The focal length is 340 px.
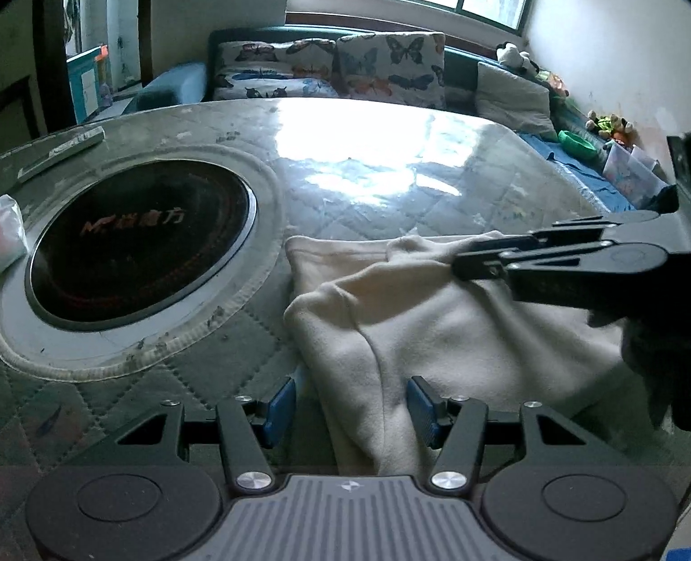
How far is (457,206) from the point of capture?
32.1cm

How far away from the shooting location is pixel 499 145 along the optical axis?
0.49 m

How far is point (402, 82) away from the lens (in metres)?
1.56

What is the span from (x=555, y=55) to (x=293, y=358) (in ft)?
9.77

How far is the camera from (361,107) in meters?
0.50

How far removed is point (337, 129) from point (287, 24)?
171.2 cm

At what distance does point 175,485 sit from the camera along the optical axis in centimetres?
5.1

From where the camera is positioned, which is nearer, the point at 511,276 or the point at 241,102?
the point at 511,276

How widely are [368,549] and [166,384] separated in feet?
0.53

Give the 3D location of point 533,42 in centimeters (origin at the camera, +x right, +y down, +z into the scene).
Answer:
(158.1, -208.4, 197.3)

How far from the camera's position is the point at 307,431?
0.16 meters

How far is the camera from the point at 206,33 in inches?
52.95

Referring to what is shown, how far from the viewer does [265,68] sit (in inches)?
54.48

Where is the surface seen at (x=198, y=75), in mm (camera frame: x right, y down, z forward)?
(-667, -946, 1210)

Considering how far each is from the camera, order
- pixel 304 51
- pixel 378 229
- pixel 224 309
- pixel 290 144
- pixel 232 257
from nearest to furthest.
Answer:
pixel 224 309 → pixel 232 257 → pixel 378 229 → pixel 290 144 → pixel 304 51

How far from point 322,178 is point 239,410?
26.7cm

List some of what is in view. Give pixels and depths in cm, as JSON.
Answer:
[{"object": "quilted tabletop", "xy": [372, 190], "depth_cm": 31.6}, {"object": "cream fleece garment", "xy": [439, 329], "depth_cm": 17.6}]

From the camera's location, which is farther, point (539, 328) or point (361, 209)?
point (361, 209)
